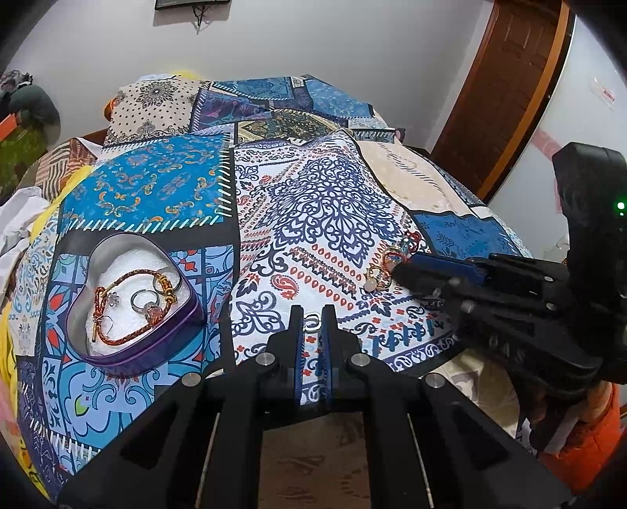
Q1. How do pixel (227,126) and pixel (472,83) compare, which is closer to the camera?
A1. Pixel (227,126).

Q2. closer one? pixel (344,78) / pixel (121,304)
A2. Pixel (121,304).

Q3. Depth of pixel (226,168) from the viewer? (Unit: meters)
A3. 0.253 m.

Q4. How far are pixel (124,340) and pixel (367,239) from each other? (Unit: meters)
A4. 0.181 m.

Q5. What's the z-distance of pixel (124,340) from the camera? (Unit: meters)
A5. 0.102 m.

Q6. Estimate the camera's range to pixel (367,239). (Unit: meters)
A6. 0.179 m.

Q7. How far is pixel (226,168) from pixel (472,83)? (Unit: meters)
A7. 2.194 m.

